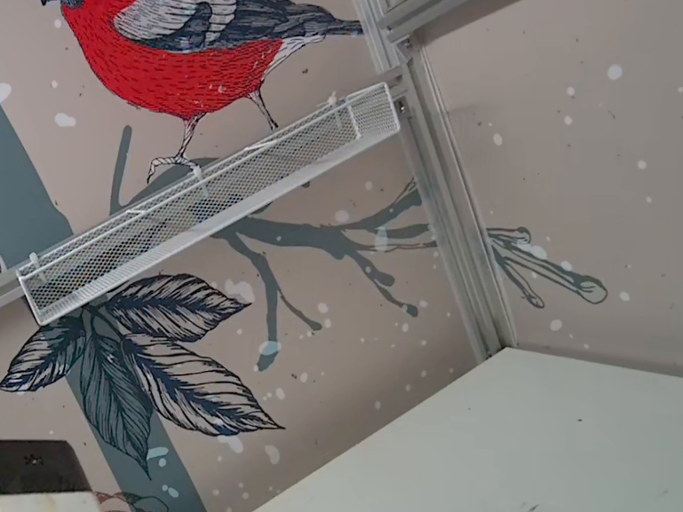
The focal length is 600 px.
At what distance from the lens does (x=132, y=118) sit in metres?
0.696

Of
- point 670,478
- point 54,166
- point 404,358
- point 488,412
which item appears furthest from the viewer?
point 404,358

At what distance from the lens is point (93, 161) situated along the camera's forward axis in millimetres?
670

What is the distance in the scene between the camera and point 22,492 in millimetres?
130

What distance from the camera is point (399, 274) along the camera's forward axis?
0.883 m

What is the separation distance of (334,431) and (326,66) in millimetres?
444

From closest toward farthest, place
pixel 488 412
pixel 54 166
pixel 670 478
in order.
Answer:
1. pixel 670 478
2. pixel 54 166
3. pixel 488 412

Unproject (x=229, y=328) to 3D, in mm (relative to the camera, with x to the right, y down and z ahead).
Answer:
(-141, 86, 759)

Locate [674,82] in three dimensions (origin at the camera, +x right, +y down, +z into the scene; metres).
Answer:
(0.264, -0.131, 0.668)

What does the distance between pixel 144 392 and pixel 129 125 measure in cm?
30.3

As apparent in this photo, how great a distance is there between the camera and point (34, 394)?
0.626 m

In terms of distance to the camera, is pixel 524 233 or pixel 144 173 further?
pixel 524 233

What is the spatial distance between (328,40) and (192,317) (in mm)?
364

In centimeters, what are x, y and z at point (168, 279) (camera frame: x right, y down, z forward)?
(-20.9, 2.5, 71.6)

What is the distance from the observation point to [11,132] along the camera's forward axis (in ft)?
2.037

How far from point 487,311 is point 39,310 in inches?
23.82

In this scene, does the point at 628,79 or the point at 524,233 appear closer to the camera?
the point at 628,79

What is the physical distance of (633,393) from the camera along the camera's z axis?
27.84 inches

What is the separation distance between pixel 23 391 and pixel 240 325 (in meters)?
0.284

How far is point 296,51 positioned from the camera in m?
0.804

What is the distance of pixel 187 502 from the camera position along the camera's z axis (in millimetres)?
726

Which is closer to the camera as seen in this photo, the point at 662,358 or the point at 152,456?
the point at 152,456

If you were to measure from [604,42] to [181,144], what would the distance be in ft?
1.367
